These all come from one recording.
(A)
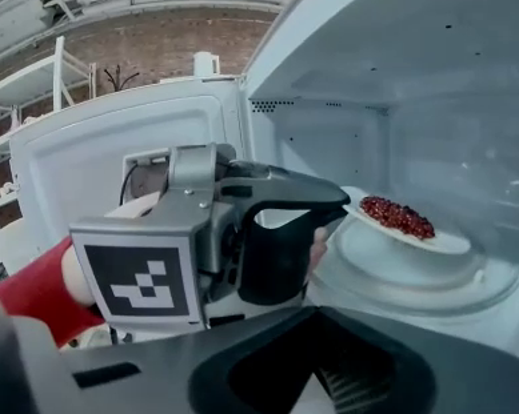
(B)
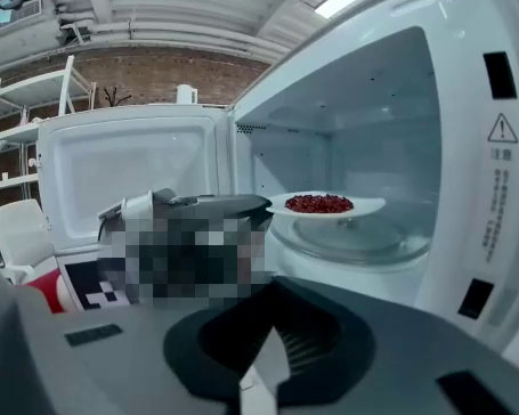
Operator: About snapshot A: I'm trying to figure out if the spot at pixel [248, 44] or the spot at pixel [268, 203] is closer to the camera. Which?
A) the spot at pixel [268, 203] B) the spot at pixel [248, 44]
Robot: A
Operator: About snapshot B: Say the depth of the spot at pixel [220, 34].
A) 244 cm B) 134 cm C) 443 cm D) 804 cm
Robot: B
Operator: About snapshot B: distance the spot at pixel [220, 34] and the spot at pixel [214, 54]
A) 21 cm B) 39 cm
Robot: B
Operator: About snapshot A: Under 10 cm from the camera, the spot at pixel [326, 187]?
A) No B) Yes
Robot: A
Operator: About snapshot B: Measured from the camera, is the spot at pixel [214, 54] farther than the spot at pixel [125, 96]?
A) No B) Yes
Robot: B
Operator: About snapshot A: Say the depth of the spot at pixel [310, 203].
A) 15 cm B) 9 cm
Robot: A
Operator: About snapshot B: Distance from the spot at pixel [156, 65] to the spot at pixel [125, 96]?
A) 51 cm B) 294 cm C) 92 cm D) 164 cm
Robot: A
